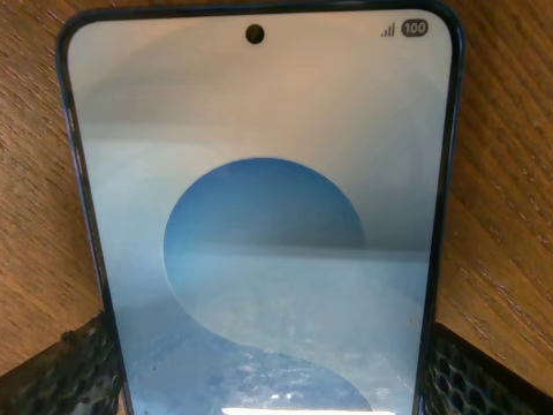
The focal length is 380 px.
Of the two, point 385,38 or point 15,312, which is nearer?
point 385,38

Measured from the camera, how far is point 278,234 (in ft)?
0.25

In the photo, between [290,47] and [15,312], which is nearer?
[290,47]

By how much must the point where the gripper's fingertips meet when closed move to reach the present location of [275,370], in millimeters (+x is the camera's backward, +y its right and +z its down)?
(10, 0, 3)

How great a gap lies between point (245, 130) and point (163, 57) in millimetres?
19

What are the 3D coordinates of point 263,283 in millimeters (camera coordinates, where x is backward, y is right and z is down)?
(-79, -3, 16)

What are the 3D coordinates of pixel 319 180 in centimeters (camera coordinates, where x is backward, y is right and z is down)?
(-7.1, 0.8, -0.5)

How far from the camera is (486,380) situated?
0.07 metres

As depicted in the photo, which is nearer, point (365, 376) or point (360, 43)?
point (360, 43)

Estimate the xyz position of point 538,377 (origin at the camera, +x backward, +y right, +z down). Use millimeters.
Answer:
(-104, 74, 48)

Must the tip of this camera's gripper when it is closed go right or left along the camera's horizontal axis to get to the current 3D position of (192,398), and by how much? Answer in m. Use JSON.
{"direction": "left", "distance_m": 0.019}

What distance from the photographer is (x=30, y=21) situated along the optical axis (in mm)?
77

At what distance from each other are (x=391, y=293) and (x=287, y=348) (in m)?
0.03

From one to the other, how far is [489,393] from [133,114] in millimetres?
84

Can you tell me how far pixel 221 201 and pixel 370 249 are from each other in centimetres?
3.1

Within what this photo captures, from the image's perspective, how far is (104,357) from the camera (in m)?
0.08

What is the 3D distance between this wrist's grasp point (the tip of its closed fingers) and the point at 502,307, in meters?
0.06

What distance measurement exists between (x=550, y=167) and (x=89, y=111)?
0.328 feet

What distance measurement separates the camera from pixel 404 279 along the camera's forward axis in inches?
3.05

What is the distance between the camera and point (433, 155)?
0.226 ft

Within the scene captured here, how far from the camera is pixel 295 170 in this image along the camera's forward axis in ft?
0.23

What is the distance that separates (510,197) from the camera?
0.09 m

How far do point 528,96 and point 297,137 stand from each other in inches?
2.12

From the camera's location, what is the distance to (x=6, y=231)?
0.299 ft
